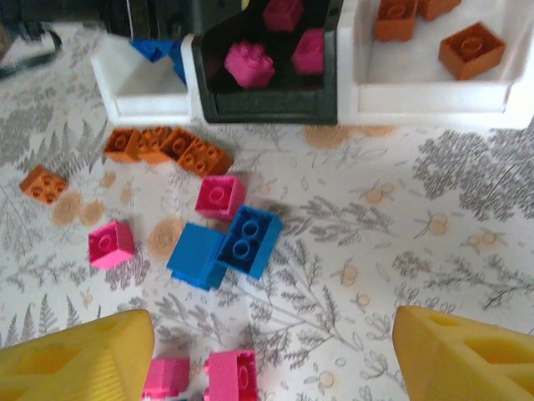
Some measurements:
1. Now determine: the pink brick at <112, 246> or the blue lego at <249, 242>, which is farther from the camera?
The pink brick
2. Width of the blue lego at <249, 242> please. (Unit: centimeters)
About 3.5 cm
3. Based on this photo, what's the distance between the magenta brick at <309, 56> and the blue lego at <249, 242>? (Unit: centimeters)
About 16.9 cm
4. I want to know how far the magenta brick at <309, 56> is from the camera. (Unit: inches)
About 11.1 in
